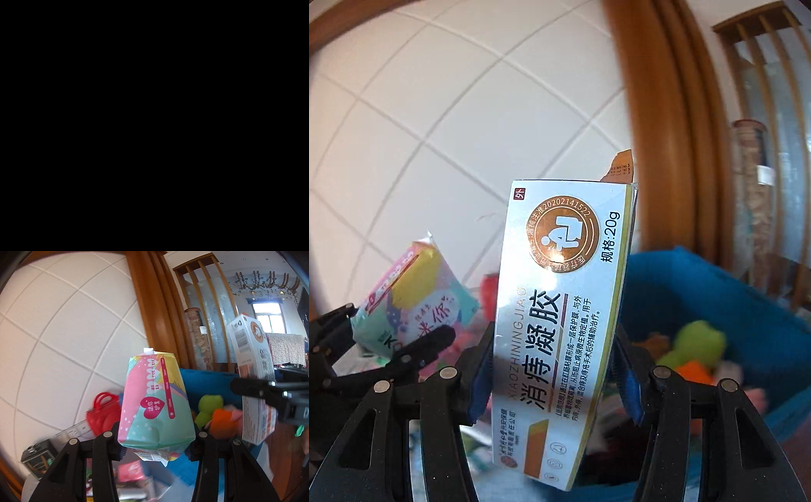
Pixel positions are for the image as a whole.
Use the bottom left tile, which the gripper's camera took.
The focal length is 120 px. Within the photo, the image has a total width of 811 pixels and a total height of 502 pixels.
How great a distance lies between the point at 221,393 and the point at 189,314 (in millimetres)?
1023

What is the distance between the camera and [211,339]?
1.327 m

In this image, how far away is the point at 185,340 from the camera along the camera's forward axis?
1.028 meters

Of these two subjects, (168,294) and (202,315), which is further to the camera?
(202,315)

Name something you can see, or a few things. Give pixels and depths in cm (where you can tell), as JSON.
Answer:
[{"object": "red toy handbag", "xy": [103, 413], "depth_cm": 57.1}, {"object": "white tiled wall", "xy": [58, 328], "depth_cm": 46.9}, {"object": "slatted wooden screen", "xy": [208, 309], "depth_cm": 119.4}, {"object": "pastel soft pack", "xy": [154, 403]}, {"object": "bright window", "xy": [269, 318]}]

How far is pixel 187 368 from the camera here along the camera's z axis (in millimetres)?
1049

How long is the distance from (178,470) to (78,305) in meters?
0.960

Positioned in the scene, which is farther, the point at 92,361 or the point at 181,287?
the point at 181,287

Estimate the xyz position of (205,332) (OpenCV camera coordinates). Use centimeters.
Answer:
(59.3, -56.3, 118.0)

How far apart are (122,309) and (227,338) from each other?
122.2 cm

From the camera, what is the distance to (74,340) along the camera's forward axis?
21.90 inches

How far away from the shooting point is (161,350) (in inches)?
34.41

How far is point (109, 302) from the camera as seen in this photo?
664 mm

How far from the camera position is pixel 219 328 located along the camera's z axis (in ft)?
3.988

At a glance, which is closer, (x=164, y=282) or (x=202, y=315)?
(x=164, y=282)

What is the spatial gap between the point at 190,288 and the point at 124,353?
53.71 inches

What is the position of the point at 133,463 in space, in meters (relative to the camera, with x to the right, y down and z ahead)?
(-0.079, 0.327, 0.385)

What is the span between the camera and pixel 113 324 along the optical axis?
71.3 centimetres
